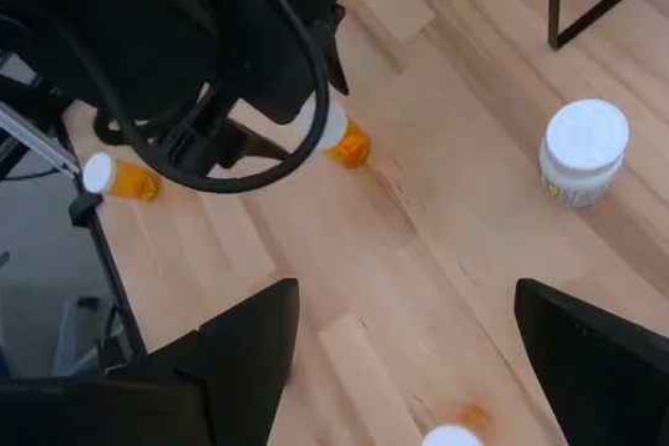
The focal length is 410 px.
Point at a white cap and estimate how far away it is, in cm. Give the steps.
Position in the image: (100, 166)
Edges: (99, 153), (99, 192)
Size in pixels = 192 - 153 = 39 px
Physical size ≈ 4.3 cm
Depth = focal length · physical size / size in pixels = 410 · 4.3 / 39 = 45.2 cm
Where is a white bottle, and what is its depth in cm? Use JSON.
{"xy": [584, 141], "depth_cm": 23.3}
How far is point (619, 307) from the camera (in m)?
0.294
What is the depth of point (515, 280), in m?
0.324
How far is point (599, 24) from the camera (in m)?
0.330
